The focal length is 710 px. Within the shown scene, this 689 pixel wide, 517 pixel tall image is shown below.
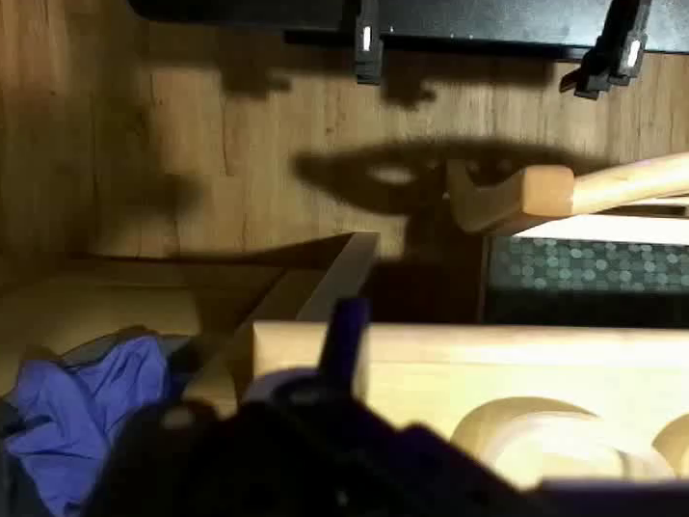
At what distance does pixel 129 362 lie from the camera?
2.734 feet

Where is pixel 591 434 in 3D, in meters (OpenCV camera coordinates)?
(0.195, 0.140, 0.544)

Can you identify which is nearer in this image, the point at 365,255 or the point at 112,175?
the point at 365,255

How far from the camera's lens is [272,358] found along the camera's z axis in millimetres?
572

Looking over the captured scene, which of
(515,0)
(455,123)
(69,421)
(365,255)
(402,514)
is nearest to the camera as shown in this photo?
(402,514)

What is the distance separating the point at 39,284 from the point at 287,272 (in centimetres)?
37.9

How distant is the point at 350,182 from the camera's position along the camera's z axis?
1.317 metres

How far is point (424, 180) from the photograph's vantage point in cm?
130.7

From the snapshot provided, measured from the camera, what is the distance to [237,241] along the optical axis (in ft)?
4.423

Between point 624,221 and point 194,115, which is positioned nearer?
point 624,221

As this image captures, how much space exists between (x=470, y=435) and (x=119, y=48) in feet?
3.403

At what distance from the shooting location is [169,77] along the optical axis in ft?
4.304

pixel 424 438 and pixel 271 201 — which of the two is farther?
pixel 271 201

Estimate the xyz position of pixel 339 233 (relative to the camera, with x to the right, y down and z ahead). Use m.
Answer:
(-0.007, -0.046, 1.333)

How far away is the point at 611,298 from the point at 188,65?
85.8 centimetres

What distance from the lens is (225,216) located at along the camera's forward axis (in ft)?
4.406

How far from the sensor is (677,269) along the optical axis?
2.778ft

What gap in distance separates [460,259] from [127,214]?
621 mm

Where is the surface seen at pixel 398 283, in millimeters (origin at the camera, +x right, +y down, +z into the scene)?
(104, 47, 1338)

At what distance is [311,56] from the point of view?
128.9cm

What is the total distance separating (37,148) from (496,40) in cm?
104.0

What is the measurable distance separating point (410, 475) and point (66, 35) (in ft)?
4.551

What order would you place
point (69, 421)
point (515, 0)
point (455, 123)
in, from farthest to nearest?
1. point (455, 123)
2. point (69, 421)
3. point (515, 0)
